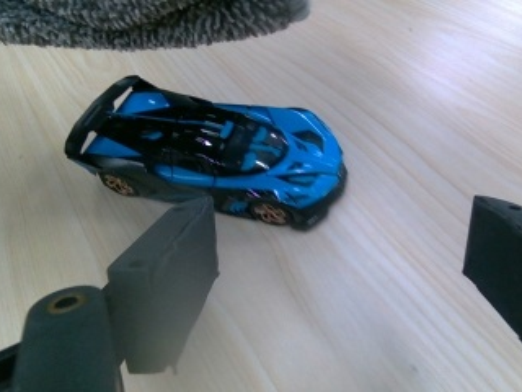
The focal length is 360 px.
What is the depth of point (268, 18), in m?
0.119
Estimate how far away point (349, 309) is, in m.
0.164
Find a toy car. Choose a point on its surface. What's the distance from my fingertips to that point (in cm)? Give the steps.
Where the fingertips would meet: at (339, 216), depth ≈ 11.2 cm
Toy car: at (170, 146), depth ≈ 18.6 cm
Ahead = object depth − fingertip depth = 18.6 − 11.2 = 7.4 cm
Right of the fingertips ≈ -8.3 cm
Down from the fingertips ≈ -3.2 cm
Straight-line distance = √(ahead² + right² + down²) = √(7.4² + (-8.3)² + (-3.2)²) = 11.6 cm
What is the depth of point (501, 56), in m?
0.263
